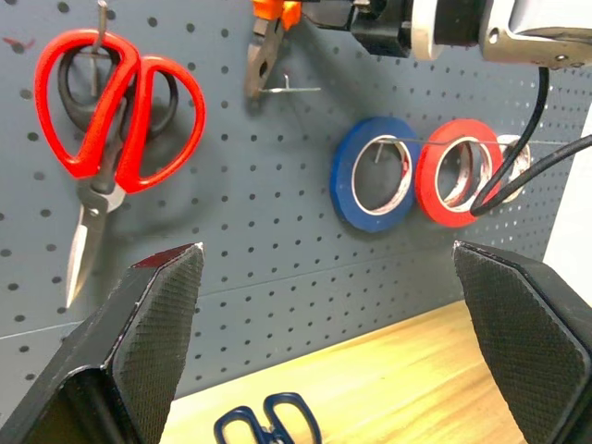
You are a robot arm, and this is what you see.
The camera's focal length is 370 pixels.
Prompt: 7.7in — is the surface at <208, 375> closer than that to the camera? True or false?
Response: False.

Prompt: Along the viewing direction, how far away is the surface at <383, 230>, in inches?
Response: Roughly 16.3in.

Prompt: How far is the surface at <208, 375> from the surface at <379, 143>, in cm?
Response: Roughly 28.5cm.

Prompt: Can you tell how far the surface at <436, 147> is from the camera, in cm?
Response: Roughly 36.4cm.

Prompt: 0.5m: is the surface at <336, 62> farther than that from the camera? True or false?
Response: False.

